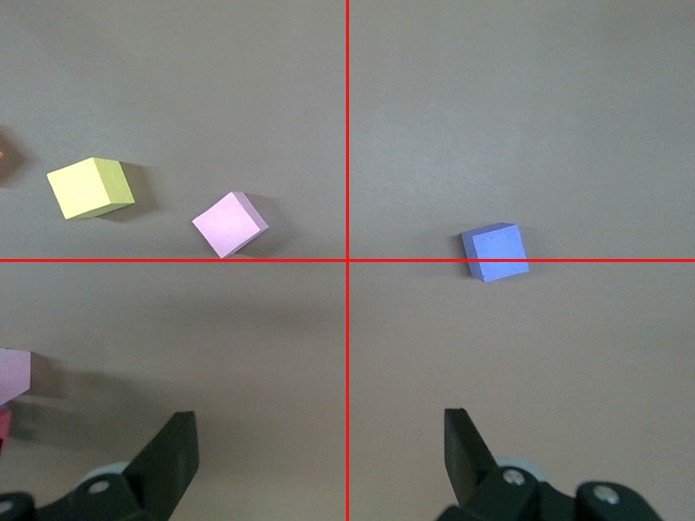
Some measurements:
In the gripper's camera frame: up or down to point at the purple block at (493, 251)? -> up
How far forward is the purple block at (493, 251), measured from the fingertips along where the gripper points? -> 14.2 inches
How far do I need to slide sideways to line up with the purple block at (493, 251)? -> 7.6 inches to the right
